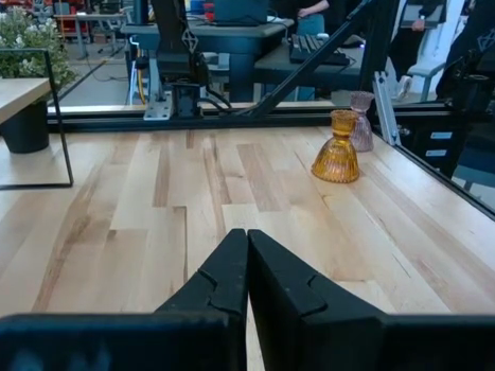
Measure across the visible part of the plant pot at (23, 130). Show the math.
Real size ≈ 7.3 cm
Edges: (5, 142), (46, 122)
Size in the image = √((46 - 5)² + (142 - 122)²) = 46 px
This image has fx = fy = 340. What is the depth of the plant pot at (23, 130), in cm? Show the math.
Depth = focal length × real size / size in the image = 340 × 7.3 / 46 = 54.0 cm
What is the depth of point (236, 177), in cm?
49.9
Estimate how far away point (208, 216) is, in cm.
41.4
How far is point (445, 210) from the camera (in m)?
0.42
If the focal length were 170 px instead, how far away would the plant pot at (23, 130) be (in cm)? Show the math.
Depth = focal length × real size / size in the image = 170 × 7.3 / 46 = 27.0 cm
